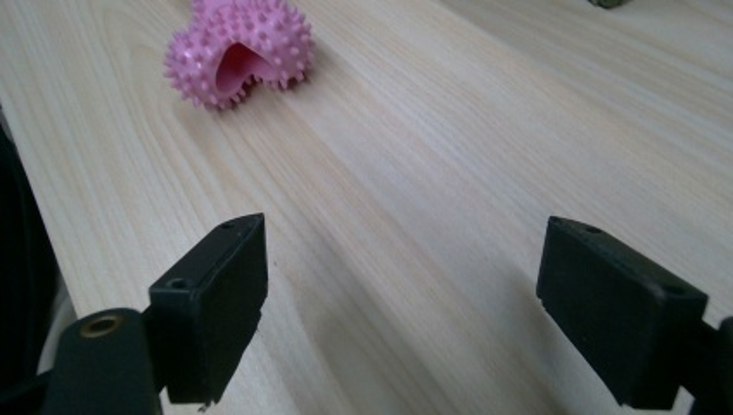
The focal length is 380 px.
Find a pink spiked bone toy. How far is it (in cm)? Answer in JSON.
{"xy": [246, 42], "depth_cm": 13.8}
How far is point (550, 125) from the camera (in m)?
0.134
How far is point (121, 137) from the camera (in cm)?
16.4
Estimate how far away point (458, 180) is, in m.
0.131
